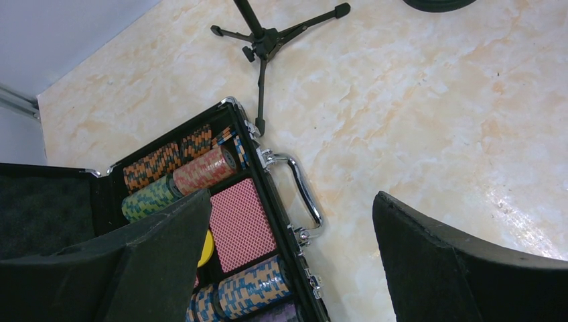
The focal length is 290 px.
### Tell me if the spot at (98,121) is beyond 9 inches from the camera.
Yep

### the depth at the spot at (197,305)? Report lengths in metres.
0.282 metres

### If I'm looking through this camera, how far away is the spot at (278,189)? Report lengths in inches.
13.5 inches

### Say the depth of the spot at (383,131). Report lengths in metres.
0.328 metres

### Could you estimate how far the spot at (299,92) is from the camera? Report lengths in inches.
15.0 inches

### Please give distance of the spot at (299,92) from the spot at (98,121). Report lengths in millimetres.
352 millimetres

